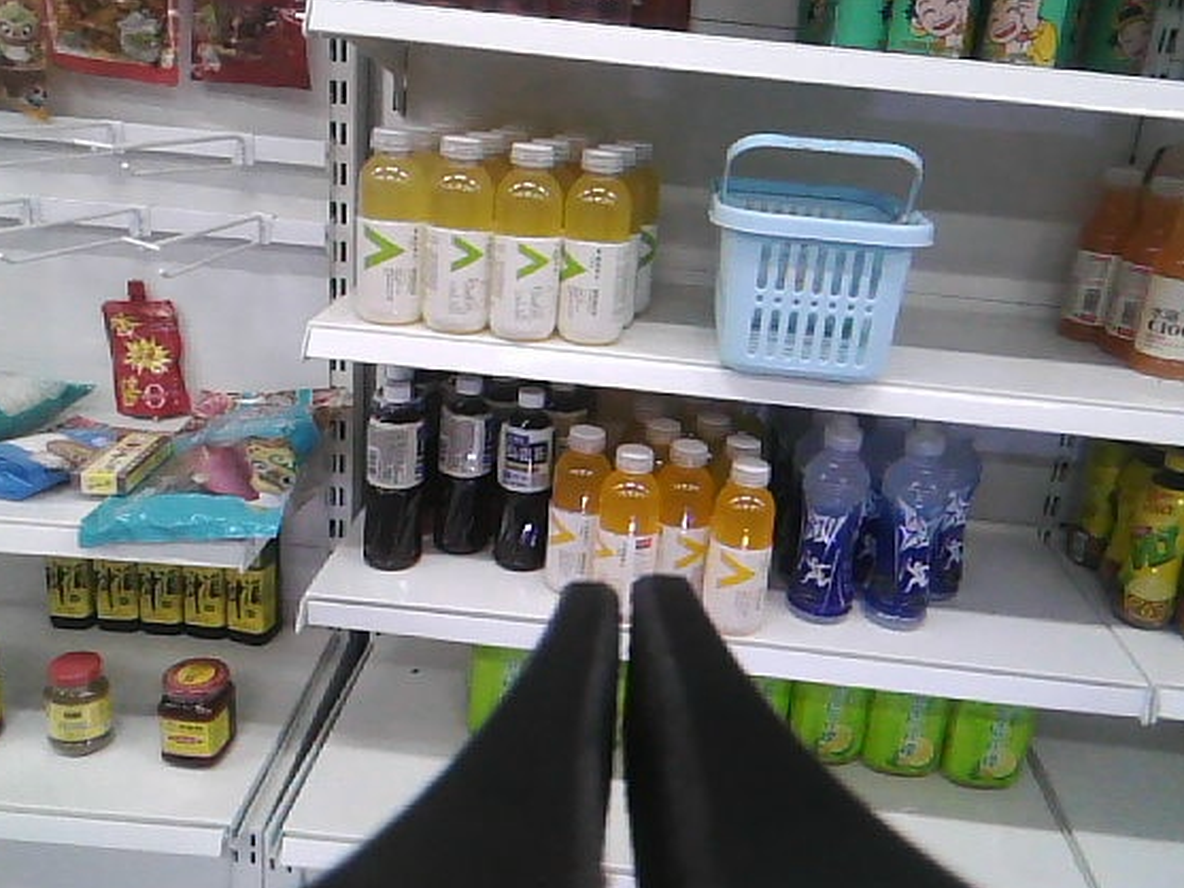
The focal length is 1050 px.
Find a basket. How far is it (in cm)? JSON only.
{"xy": [813, 258], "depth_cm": 93.1}
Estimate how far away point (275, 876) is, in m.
1.011
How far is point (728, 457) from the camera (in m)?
0.994
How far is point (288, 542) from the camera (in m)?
1.459
